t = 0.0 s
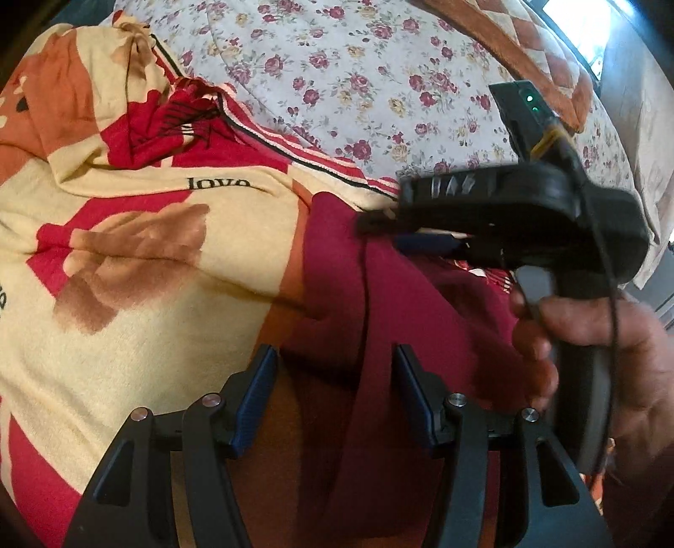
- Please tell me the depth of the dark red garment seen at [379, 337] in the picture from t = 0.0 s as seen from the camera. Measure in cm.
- About 12.0 cm
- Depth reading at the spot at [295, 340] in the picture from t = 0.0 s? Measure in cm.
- About 12.4 cm
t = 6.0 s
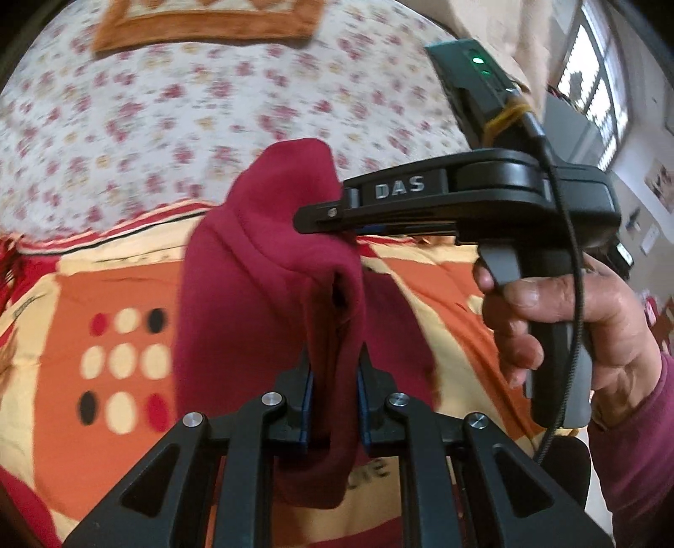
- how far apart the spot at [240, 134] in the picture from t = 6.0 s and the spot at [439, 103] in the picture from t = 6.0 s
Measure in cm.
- About 45.2 cm
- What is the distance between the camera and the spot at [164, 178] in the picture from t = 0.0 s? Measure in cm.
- About 17.6 cm
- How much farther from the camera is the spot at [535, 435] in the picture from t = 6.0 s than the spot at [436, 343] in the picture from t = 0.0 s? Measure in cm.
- 8.2 cm
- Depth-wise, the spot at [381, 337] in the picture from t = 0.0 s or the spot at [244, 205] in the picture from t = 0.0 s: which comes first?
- The spot at [381, 337] in the picture from t = 0.0 s
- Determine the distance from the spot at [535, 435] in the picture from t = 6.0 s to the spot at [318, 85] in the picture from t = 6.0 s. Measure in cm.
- About 61.7 cm
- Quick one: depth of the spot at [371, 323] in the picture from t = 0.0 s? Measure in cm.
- About 12.4 cm
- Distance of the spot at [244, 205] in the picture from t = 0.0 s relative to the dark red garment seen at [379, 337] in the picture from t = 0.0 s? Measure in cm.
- About 14.0 cm
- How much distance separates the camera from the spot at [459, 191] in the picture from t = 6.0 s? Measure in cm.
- About 6.9 cm
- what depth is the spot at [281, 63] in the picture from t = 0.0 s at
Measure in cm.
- About 23.3 cm
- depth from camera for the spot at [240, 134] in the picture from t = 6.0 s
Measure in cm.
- About 32.1 cm
